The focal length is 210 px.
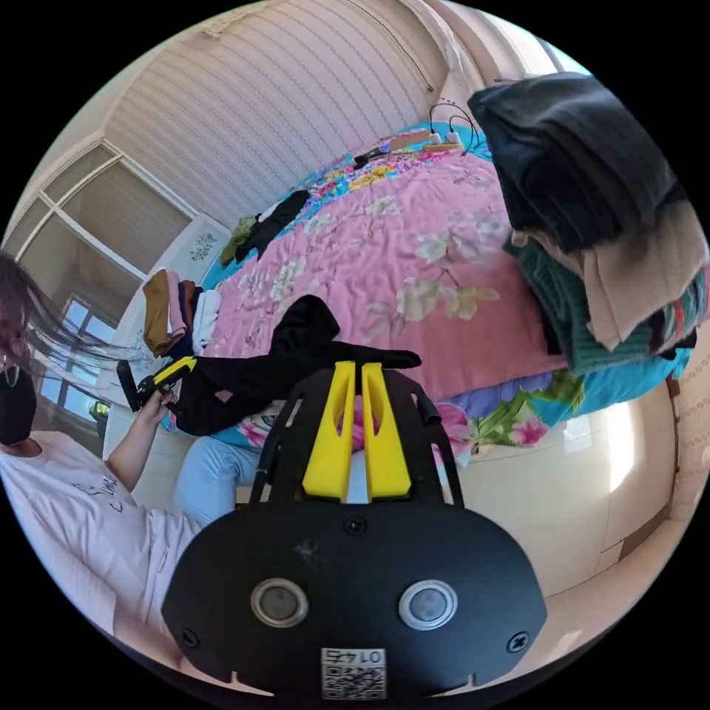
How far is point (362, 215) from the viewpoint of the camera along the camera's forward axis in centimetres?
55.7

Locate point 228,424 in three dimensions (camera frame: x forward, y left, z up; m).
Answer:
(0.526, 0.377, -0.176)

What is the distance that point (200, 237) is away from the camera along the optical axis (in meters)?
1.51

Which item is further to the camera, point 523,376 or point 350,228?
point 350,228

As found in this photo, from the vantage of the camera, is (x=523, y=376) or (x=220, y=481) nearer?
(x=523, y=376)

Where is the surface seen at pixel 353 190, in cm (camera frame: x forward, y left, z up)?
(71.4, 2.0, 74.5)

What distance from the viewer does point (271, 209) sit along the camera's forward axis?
4.032 feet

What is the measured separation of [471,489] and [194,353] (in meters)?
1.33

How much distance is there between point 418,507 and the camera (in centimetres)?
4.7

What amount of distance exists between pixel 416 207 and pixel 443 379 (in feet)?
1.58

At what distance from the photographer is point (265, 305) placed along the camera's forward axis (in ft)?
2.12

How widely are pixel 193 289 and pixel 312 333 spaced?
872mm

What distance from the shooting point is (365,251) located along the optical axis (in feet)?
1.54

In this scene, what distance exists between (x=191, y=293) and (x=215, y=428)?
682 mm

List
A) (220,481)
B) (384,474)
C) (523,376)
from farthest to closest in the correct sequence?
(220,481) > (523,376) > (384,474)

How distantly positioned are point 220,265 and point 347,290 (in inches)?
66.77

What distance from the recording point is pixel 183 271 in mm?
1360

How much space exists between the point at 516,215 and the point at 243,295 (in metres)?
0.96

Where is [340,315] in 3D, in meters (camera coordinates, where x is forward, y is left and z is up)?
(0.420, 0.036, 0.099)

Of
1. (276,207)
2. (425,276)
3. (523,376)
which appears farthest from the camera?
(276,207)

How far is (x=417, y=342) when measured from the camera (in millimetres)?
315

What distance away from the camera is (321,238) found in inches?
24.49
